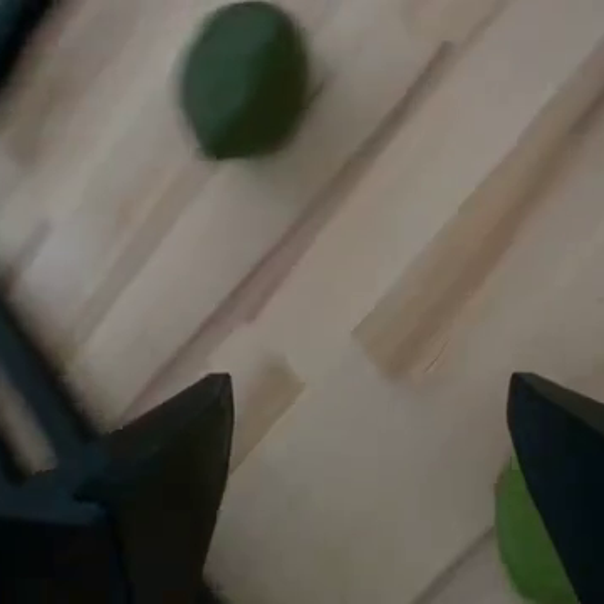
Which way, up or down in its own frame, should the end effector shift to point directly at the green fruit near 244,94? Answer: Move up.
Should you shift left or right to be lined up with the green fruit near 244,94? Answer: Going by the photo, left.
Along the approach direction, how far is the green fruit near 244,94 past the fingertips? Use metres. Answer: 0.153 metres ahead.
